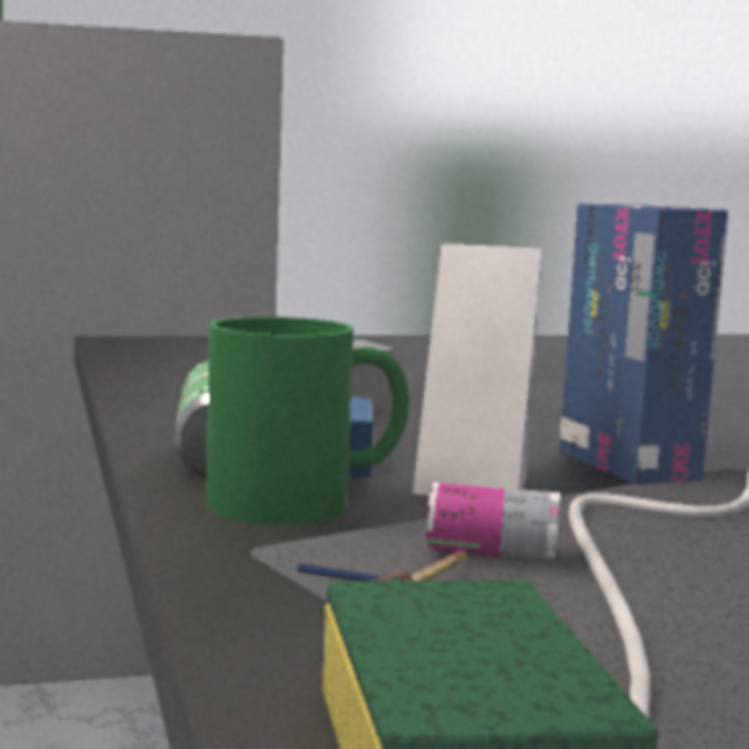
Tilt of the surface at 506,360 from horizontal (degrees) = 67
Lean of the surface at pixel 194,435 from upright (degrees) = 0
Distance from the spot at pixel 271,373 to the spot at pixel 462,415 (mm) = 141
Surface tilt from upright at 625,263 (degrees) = 0
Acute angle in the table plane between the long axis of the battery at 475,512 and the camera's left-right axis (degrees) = 10
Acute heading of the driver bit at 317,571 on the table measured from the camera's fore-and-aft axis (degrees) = 75
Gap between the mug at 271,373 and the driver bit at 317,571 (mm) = 70
